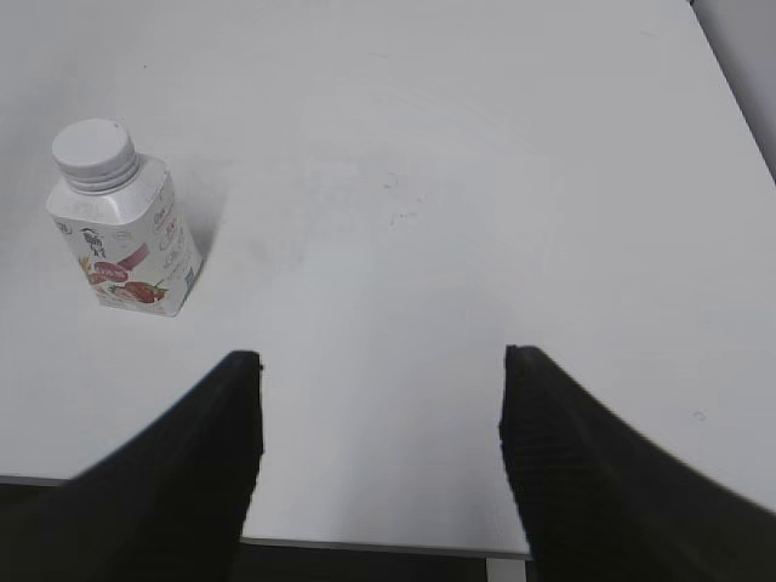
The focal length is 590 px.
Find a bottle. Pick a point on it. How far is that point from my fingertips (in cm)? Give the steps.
Where the fingertips would meet: at (384, 393), depth ≈ 12.1 cm
Bottle: at (125, 246), depth ≈ 32.5 cm
Forward = object depth − fingertip depth = 32.5 − 12.1 = 20.4 cm
Right of the fingertips ≈ -14.3 cm
Down from the fingertips ≈ -3.7 cm
Straight-line distance = √(forward² + right² + down²) = √(20.4² + (-14.3)² + (-3.7)²) = 25.2 cm
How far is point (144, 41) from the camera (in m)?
0.553
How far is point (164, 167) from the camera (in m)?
0.329
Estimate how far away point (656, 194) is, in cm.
47.2
